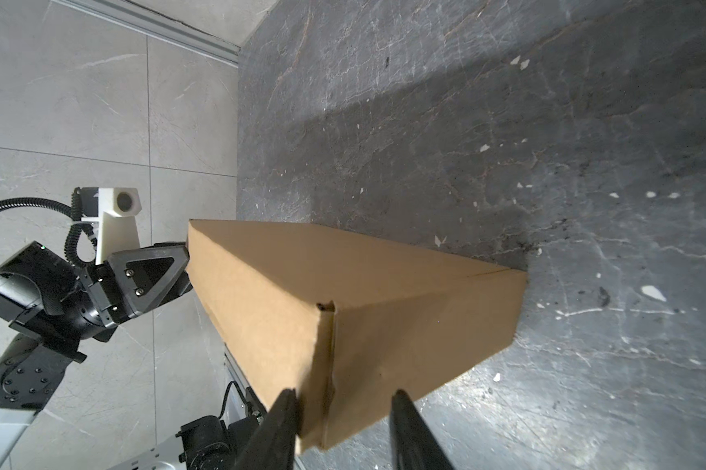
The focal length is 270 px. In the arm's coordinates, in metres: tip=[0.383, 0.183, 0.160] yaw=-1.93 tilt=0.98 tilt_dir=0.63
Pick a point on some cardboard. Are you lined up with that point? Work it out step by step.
Cardboard: at (346, 316)
Spot straight below the gripper: (349, 401)
Error right in the picture ≈ 0.006 m
Error up in the picture ≈ 0.029 m
Picture right, in the arm's axes = (cos(yaw), sin(yaw)) = (cos(-1.93), sin(-1.93)) = (-0.352, -0.936)
Picture up, in the arm's axes = (-sin(yaw), cos(yaw)) = (0.936, -0.352)
Move = error right * picture right + error up * picture up = 0.006 * (-0.352, -0.936) + 0.029 * (0.936, -0.352) = (0.025, -0.016) m
Target = tip + move = (0.383, 0.183) + (0.025, -0.016) = (0.408, 0.167) m
Length of the move = sqrt(0.025^2 + (-0.016)^2) = 0.030 m
Lined up (within 0.02 m)? 0.030 >= 0.02, so no
